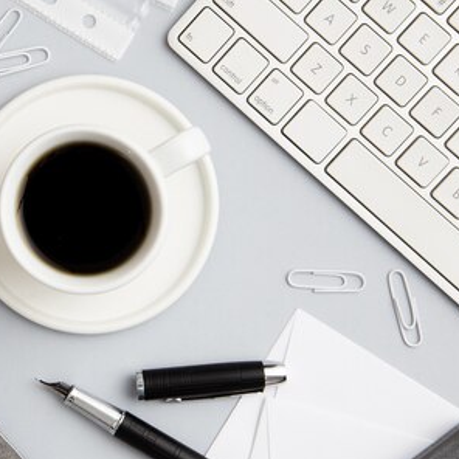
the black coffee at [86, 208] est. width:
2 inches
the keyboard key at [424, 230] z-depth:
18 inches
